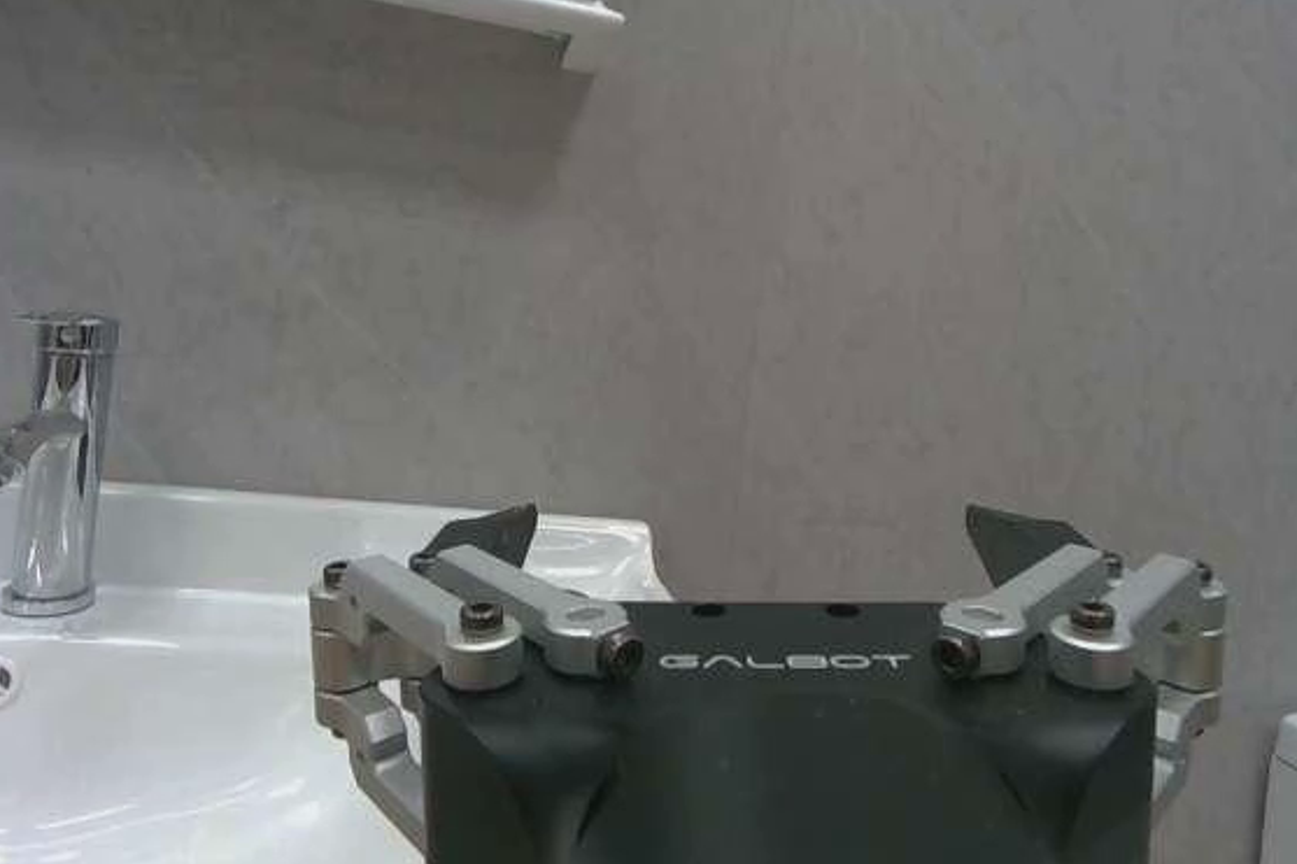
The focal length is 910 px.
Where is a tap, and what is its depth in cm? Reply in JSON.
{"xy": [50, 452], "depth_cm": 56.8}
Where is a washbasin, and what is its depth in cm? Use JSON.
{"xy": [147, 737], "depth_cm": 54.1}
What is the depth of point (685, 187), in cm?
76.0
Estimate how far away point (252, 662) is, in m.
0.570
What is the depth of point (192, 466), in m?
0.672
